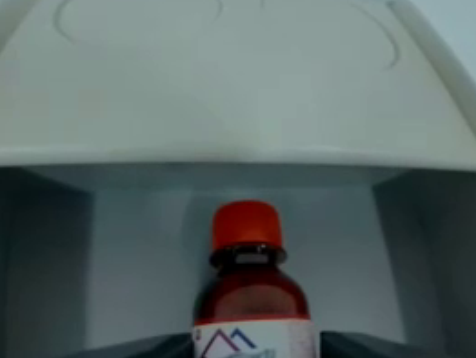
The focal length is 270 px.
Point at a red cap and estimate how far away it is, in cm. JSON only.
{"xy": [238, 222], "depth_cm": 9.6}
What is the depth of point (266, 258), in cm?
9.7
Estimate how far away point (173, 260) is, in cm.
13.0
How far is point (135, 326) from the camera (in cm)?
11.3
